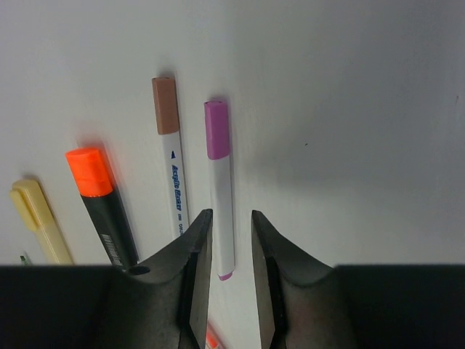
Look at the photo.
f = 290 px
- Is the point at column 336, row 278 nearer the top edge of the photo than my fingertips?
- No.
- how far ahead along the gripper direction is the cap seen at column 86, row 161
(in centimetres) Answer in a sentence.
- The cap seen at column 86, row 161 lies ahead of the gripper tips, along the gripper axis, by 5.1 cm.
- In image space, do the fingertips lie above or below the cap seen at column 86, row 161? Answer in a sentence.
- In the photo, the fingertips are below the cap seen at column 86, row 161.
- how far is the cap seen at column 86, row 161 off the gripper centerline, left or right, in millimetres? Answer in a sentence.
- The side offset from the fingertips to the cap seen at column 86, row 161 works out to 99 mm to the left.
